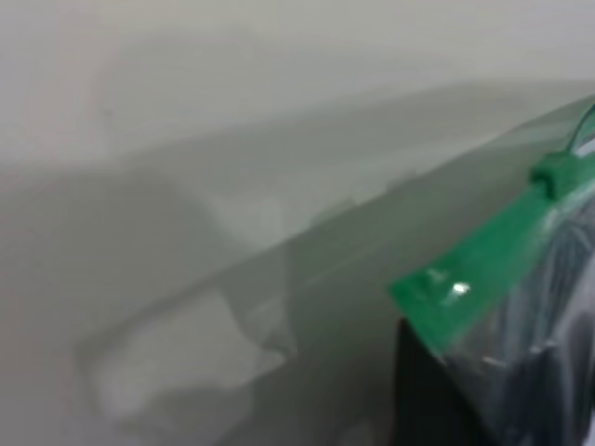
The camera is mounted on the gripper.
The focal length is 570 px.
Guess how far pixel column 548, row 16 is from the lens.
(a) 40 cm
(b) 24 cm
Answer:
b
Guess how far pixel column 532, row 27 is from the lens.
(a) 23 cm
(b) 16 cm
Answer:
a
